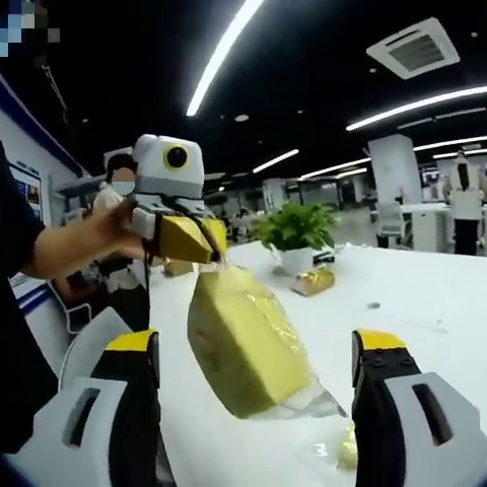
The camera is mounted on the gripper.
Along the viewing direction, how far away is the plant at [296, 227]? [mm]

842 millimetres

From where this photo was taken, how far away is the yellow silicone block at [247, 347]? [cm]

8.3 centimetres

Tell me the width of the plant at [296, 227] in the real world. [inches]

7.2 inches

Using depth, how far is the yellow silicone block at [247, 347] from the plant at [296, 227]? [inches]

30.8 inches

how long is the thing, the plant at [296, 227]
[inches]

13.2 inches

